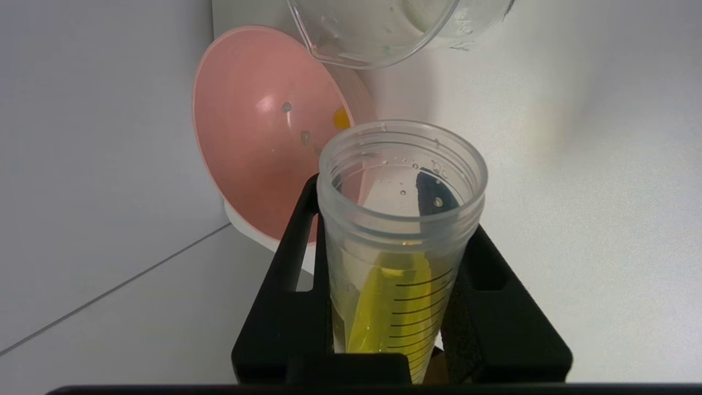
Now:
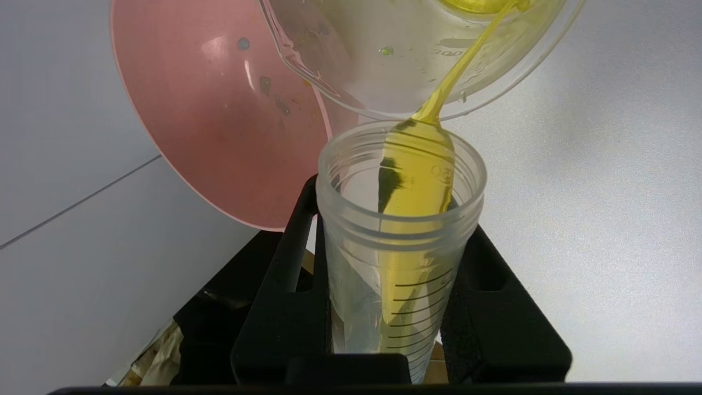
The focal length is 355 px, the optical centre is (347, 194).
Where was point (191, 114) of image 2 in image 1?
[246, 164]
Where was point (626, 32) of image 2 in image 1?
[573, 22]
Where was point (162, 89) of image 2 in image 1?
[225, 143]
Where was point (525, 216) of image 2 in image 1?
[548, 206]
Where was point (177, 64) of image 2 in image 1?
[237, 124]
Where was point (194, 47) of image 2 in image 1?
[250, 111]
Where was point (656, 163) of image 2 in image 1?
[643, 120]
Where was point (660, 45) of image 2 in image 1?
[602, 25]
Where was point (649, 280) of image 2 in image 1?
[692, 243]
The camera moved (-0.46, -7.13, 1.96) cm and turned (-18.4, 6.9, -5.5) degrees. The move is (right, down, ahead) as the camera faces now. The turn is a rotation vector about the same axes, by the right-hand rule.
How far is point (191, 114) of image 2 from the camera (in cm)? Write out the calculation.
Match in image 1: (246, 164)
Lens distortion: small
With the camera's turn undone = (246, 164) rotated by (18.4, -6.9, 5.5) degrees = (196, 24)
Parallax in y = 24 − 114 = -90 px
Pixels from centre = 24 − 194 = -170 px
Depth = (focal length × move down − pixels from centre × move ahead) / parallax = (355 × (-7.13) − (-170) × 1.96) / (-90) = (-2531.15 − (-333.2)) / (-90) = -2197.95 / (-90) = 24.4 cm
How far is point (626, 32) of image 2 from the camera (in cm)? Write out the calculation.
Match in image 1: (573, 22)
Lens distortion: small
With the camera's turn undone = (573, 22) rotated by (18.4, -6.9, 5.5) degrees = (582, -102)
Parallax in y = -102 − 32 = -134 px
Pixels from centre = -102 − 194 = -296 px
Depth = (focal length × move down − pixels from centre × move ahead) / parallax = (355 × (-7.13) − (-296) × 1.96) / (-134) = (-2531.15 − (-580.16)) / (-134) = -1950.99 / (-134) = 14.6 cm
